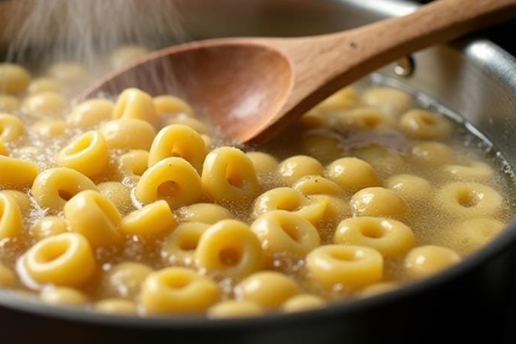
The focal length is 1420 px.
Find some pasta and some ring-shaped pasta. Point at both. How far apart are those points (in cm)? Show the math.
Pasta: at (178, 292), depth: about 48.5 cm
Ring-shaped pasta: at (376, 234), depth: about 54.1 cm
Offset across the image: about 7.9 cm
Depth offset = 54.1 - 48.5 = 5.6 cm
Straight-line distance = sqrt(offset across the image^2 + depth offset^2) = sqrt(7.9^2 + 5.6^2) = 9.7 cm
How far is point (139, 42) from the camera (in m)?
0.71
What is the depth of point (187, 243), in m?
0.53
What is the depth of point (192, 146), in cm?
57.5
